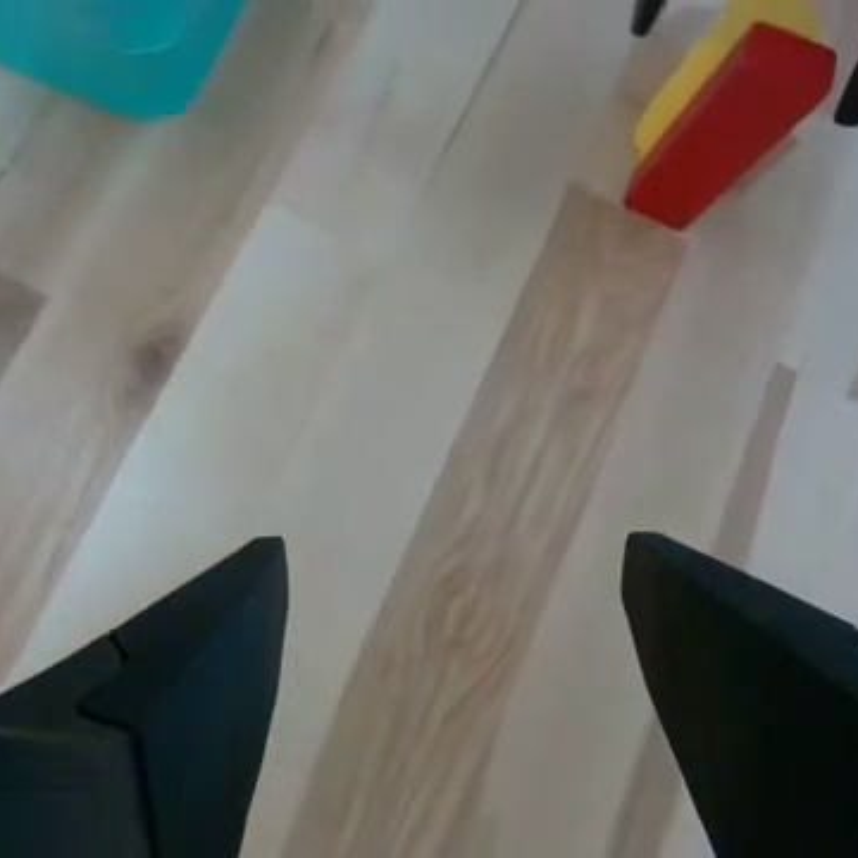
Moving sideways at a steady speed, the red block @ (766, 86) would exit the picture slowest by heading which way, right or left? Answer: left
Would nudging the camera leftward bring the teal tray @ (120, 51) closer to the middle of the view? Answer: yes
